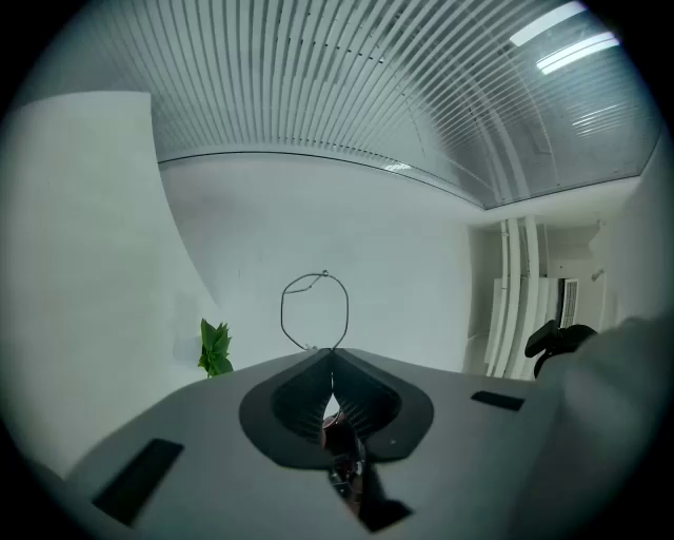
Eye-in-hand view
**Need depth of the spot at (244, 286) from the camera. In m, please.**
About 0.601 m from the camera.

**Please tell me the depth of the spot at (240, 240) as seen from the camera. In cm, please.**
The camera is 59.1 cm from the spot at (240, 240).

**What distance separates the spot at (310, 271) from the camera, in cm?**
The spot at (310, 271) sits about 70.0 cm away.

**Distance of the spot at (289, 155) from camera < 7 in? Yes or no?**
No.

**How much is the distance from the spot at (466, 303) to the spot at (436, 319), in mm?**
Estimated: 469 mm.

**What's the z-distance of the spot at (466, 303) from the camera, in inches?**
Approximately 46.6 in.

